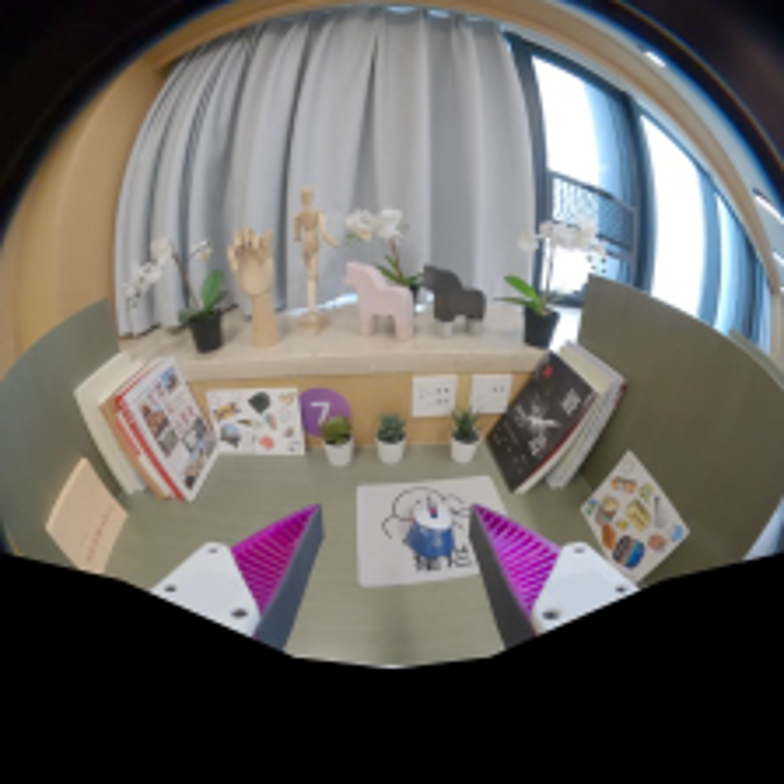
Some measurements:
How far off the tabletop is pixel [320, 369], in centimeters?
18.6
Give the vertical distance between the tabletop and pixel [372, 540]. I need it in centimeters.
0.0
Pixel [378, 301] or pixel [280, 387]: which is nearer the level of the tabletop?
pixel [280, 387]
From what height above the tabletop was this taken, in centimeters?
42.5
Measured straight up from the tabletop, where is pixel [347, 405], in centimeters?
10.4
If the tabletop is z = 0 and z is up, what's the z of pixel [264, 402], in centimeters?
11.9
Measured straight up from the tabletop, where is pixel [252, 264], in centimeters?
38.2
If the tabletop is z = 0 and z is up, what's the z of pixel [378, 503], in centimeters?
0.0
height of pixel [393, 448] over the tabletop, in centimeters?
4.4
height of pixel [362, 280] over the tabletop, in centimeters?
33.0
